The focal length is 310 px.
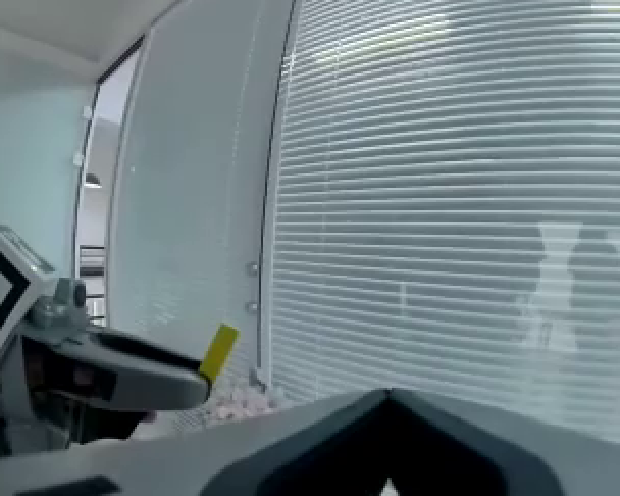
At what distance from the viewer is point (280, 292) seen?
76.2 cm

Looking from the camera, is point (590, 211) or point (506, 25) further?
point (506, 25)

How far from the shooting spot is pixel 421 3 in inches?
21.95

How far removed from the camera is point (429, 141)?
0.540 m

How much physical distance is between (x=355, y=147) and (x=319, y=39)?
353 millimetres

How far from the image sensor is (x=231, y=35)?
985mm

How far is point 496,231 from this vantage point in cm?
45.7

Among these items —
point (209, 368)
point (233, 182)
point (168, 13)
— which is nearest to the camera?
point (209, 368)

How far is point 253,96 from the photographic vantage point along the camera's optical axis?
866mm

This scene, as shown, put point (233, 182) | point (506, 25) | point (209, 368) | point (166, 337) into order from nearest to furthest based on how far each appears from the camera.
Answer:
point (209, 368), point (506, 25), point (233, 182), point (166, 337)

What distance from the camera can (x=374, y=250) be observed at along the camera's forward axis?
0.608m

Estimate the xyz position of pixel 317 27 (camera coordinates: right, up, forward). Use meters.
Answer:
(-0.013, 0.590, 0.742)

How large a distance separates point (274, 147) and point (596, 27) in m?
0.771

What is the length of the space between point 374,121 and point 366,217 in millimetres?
208

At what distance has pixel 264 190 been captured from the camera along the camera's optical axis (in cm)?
80.8

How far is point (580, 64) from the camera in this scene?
35.3 cm

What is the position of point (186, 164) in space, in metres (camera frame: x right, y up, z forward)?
(-0.429, 0.278, 1.063)

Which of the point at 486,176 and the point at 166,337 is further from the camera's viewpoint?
the point at 166,337

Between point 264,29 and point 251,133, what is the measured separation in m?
0.360

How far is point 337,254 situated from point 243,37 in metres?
0.809

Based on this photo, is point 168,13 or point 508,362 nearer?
point 508,362

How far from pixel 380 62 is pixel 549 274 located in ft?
1.868

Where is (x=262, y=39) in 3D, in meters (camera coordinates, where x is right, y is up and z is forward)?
(-0.179, 0.631, 0.874)
